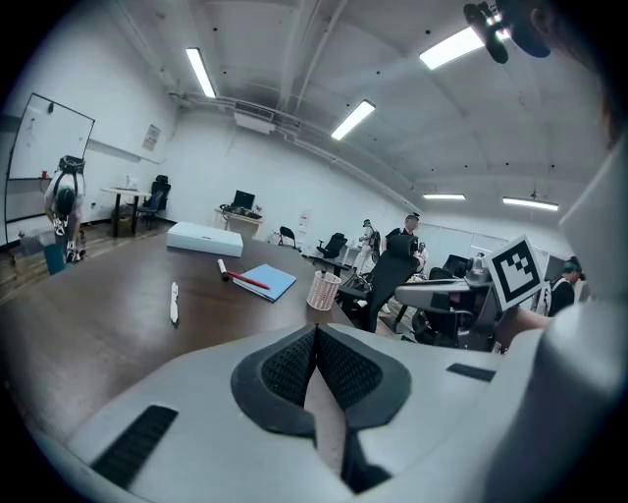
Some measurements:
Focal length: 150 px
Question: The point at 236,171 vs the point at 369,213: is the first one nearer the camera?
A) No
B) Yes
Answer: B

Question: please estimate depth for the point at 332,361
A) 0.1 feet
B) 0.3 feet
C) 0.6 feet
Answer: B

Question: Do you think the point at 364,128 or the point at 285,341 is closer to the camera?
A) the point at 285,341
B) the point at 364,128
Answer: A

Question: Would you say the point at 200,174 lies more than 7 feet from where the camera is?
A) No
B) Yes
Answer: B

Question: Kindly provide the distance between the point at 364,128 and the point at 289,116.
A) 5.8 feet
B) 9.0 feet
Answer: A

